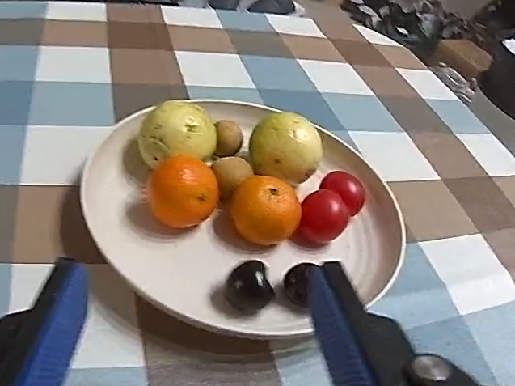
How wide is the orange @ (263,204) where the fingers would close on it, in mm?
The estimated width of the orange @ (263,204) is 47 mm.

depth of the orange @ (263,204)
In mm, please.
In this image, the depth of the orange @ (263,204) is roughly 316 mm.

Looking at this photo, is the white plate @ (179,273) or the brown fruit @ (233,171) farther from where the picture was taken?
Comparing the white plate @ (179,273) with the brown fruit @ (233,171), the object at greater depth is the brown fruit.

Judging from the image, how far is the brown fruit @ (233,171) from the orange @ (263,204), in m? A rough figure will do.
distance from the brown fruit @ (233,171) to the orange @ (263,204) is roughly 0.05 m

